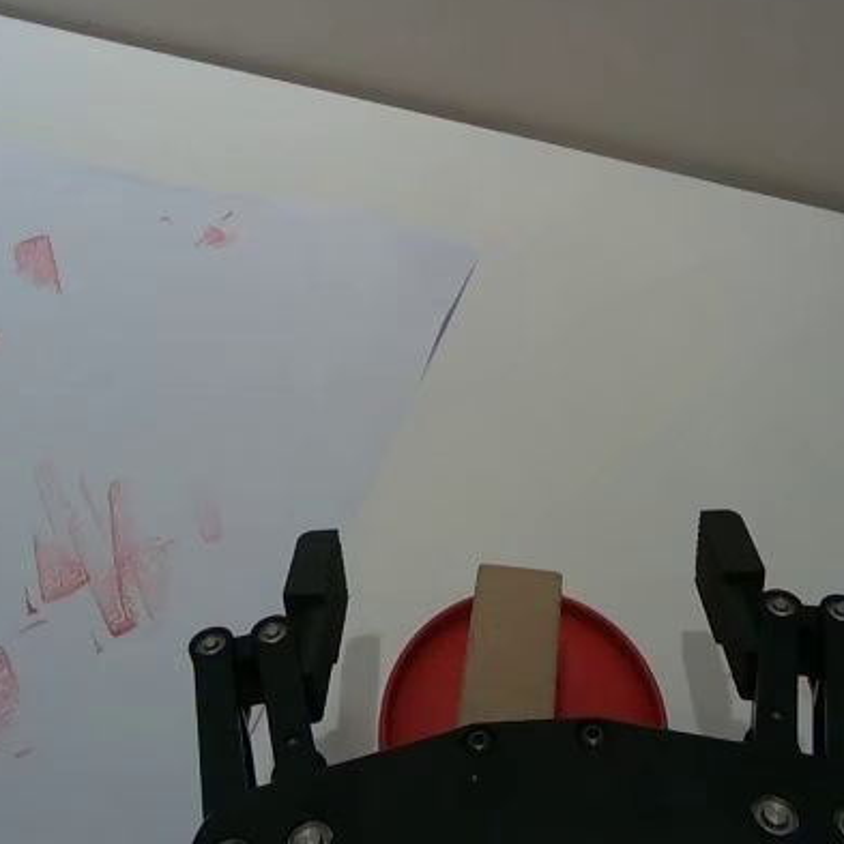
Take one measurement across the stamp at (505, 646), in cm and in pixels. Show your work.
Physical span ≈ 1.8 cm
Endpoints: (468, 644), (558, 650)
Apparent span = √((558 - 468)² + (650 - 644)²) = 90 px
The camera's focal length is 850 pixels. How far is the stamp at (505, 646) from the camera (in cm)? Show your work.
Distance from the camera = focal length · physical span / apparent span = 850 · 1.8 / 90 = 17.0 cm
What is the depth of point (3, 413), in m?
0.25
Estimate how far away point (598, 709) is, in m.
0.19
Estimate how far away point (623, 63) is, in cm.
33.5
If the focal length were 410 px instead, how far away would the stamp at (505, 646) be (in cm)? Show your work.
Distance from the camera = focal length · physical span / apparent span = 410 · 1.8 / 90 = 8.2 cm
